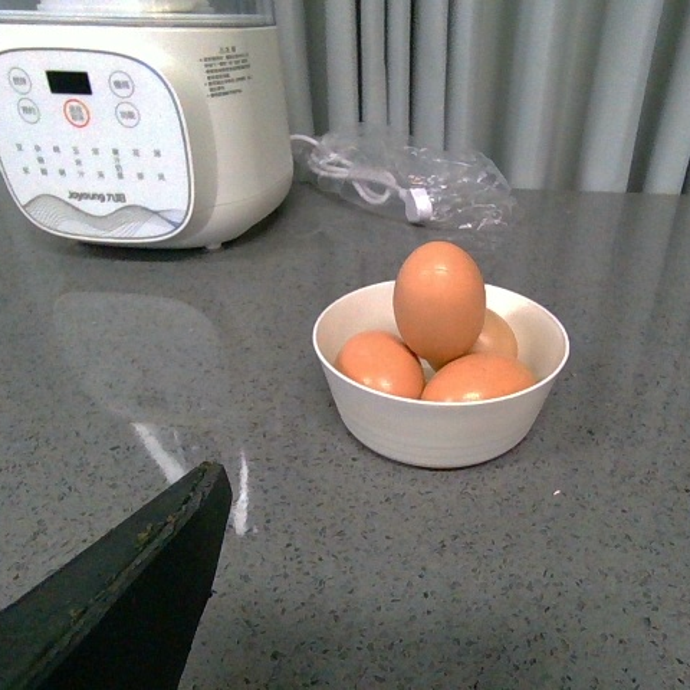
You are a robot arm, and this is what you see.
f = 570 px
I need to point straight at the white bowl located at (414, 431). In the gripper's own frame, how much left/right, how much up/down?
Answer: 5 millimeters left and 75 millimeters down.
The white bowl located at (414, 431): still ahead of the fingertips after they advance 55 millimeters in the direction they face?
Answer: Yes.
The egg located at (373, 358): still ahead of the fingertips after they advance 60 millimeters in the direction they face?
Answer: Yes.
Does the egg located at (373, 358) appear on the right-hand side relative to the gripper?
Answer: No.
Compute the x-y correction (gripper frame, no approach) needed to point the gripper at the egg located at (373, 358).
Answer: 23 millimeters left and 63 millimeters down.
